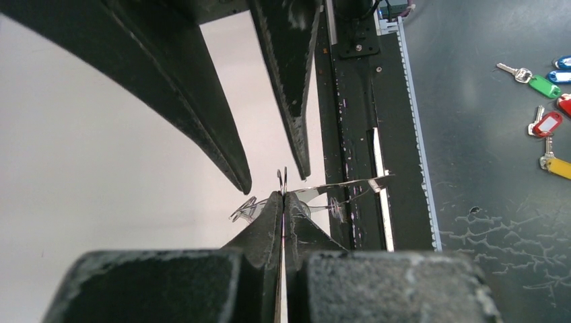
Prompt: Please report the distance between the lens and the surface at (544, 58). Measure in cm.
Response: 46.9cm

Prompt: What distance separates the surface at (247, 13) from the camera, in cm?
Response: 57.4cm

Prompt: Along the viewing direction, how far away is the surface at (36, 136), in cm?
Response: 58.6cm

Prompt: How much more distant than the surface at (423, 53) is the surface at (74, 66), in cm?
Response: 10.8cm

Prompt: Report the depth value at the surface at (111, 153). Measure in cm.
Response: 55.3cm

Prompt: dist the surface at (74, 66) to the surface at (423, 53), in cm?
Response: 69.8cm

